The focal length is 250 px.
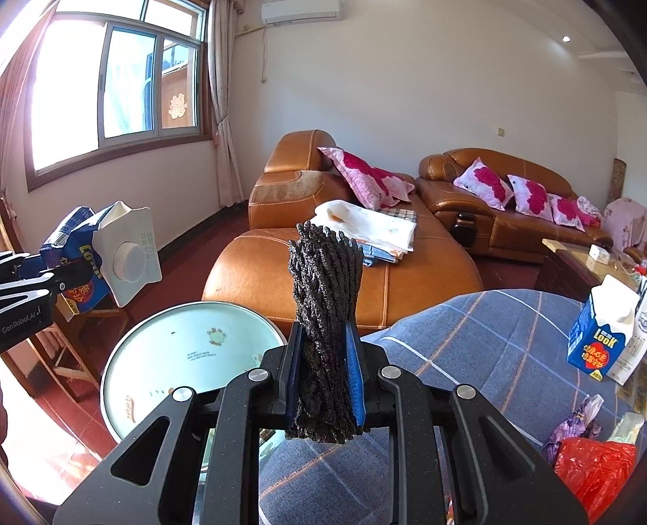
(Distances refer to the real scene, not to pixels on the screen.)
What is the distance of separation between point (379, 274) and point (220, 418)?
0.754m

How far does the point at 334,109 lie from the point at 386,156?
2.281ft

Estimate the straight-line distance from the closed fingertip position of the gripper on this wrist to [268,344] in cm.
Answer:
16.7

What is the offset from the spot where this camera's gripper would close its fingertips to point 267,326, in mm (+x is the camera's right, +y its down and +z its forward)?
(-59, 31, 137)

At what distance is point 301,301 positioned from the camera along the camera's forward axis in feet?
0.402

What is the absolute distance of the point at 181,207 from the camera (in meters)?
1.808

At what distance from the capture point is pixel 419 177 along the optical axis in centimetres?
221.5

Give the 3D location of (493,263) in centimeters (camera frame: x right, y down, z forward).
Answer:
(132.0, -0.9, 156.6)

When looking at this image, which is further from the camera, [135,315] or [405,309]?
[135,315]

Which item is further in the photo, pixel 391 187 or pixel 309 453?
pixel 391 187

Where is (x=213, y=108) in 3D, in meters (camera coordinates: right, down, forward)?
(-1.016, -1.500, 1.888)

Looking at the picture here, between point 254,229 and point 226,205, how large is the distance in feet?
5.053

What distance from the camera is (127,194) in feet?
3.984

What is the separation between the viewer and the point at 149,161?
134.6 cm

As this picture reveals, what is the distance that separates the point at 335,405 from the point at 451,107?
274.3cm

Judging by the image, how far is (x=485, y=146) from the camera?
1.969 m

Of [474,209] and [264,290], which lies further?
[474,209]

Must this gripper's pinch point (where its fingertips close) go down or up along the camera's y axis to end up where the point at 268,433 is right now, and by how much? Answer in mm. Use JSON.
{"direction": "down", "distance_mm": 92}

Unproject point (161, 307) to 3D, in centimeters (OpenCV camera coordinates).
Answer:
(-92.2, 24.9, 122.6)

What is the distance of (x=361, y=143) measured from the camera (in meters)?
2.232

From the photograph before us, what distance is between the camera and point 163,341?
0.276 metres

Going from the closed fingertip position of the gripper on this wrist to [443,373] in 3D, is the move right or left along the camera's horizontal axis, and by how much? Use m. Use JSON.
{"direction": "right", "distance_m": 0.108}

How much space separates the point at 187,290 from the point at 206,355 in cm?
124.6

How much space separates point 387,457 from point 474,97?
2893 mm

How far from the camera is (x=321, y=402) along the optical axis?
95 millimetres

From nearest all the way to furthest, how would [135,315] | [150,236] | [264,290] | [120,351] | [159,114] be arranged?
[150,236], [120,351], [264,290], [135,315], [159,114]

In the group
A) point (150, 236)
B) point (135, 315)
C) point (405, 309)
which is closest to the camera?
point (150, 236)
